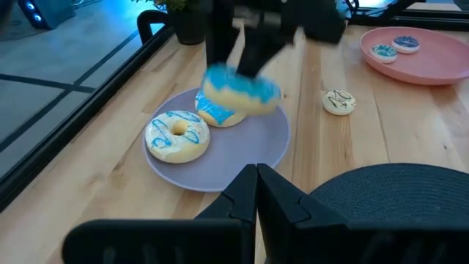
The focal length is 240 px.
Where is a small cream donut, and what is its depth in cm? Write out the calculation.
Location: (176, 132)
Opposite edges: (145, 137), (209, 137)
Apparent size = 209 − 145 = 64 px
Actual size ≈ 8.1 cm
Distance = focal length × actual size ÷ apparent size = 240 × 8.1 ÷ 64 = 30.4 cm
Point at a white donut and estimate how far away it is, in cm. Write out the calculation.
Location: (339, 103)
Opposite edges: (322, 103), (355, 103)
Apparent size = 355 − 322 = 33 px
Actual size ≈ 4.8 cm
Distance = focal length × actual size ÷ apparent size = 240 × 4.8 ÷ 33 = 34.9 cm
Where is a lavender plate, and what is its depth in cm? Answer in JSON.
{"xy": [251, 142], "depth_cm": 32.9}
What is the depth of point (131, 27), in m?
2.726
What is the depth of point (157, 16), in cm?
57.6
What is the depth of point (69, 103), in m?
1.780
